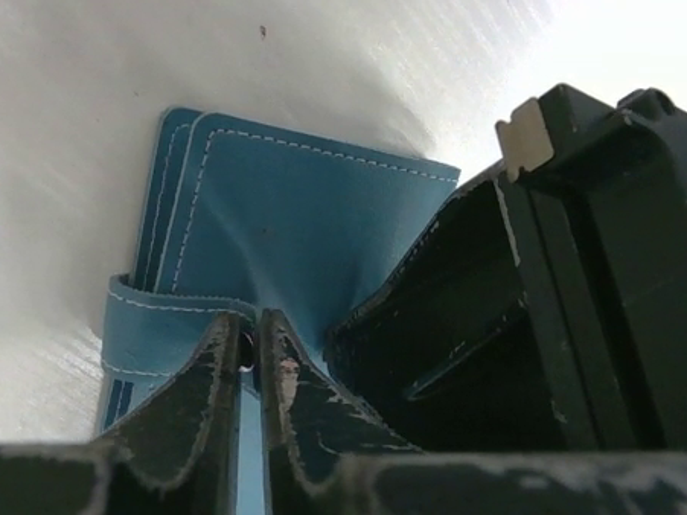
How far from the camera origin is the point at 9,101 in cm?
13.0

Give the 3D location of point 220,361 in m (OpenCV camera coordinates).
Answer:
(-0.020, 0.017, 0.107)

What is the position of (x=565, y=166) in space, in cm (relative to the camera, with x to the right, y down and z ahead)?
(2.5, -1.0, 7.9)

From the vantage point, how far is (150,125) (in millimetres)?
145

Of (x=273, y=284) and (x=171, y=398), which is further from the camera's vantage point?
(x=273, y=284)

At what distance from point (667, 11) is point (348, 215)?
0.383ft

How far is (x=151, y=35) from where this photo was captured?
5.48 inches

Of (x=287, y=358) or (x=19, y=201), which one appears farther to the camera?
(x=19, y=201)

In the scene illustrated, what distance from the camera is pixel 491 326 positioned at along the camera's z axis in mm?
109

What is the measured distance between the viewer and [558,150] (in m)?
0.08

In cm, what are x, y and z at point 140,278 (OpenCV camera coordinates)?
(-4.9, 0.5, 15.3)

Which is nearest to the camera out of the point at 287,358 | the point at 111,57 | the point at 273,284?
the point at 287,358

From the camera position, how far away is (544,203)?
90mm

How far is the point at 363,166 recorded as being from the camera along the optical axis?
16.6 centimetres

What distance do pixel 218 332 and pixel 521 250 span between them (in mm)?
58

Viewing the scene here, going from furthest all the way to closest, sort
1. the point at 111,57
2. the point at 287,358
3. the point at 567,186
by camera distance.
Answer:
the point at 111,57, the point at 287,358, the point at 567,186

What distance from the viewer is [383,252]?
17.7 cm

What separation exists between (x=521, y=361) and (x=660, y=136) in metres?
0.05

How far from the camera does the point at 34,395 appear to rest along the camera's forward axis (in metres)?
0.15

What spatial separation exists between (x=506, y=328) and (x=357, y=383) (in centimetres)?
5.0

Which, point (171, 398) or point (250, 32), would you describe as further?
point (250, 32)

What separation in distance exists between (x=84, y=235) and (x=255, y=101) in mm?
51

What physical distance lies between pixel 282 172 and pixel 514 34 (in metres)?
0.08
